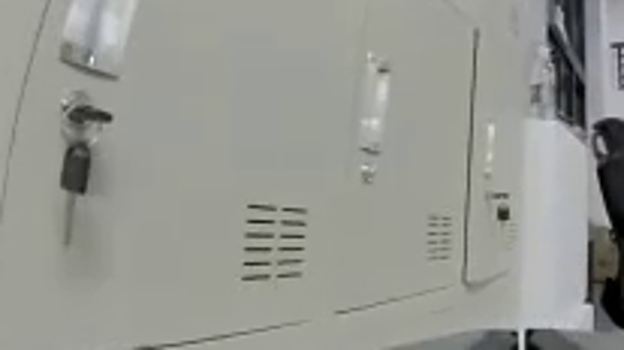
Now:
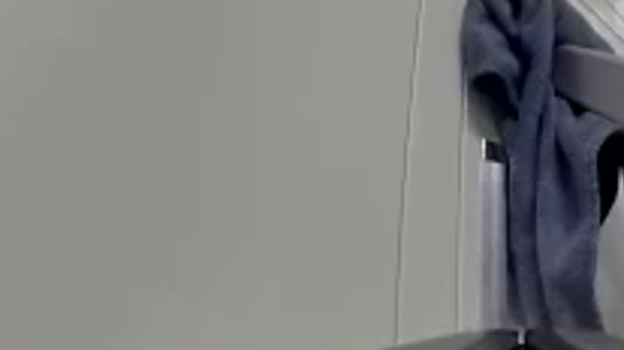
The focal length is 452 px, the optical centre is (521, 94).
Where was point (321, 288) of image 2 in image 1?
[309, 97]
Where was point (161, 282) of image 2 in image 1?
[268, 85]
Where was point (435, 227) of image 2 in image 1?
[345, 85]
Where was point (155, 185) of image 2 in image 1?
[268, 55]
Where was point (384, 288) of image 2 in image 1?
[327, 103]
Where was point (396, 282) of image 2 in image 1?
[331, 102]
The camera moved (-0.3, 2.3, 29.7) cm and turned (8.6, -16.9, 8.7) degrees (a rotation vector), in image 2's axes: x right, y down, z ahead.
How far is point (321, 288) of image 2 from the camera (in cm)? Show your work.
Match in image 1: (309, 97)
Lens distortion: too large to triangulate
Estimated depth ≈ 13.1 cm
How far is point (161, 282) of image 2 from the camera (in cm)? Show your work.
Match in image 1: (268, 85)
Lens distortion: too large to triangulate
Estimated depth ≈ 9.4 cm
